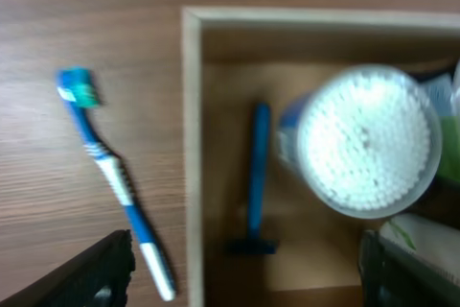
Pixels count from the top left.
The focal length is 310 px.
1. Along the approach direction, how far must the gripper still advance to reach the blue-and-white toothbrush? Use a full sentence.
Along the gripper's pointing direction, the blue-and-white toothbrush lies ahead of the fingertips by 5.6 in.
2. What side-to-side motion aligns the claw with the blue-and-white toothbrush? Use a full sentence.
The left/right gap between the gripper fingers and the blue-and-white toothbrush measures 4.8 in left.
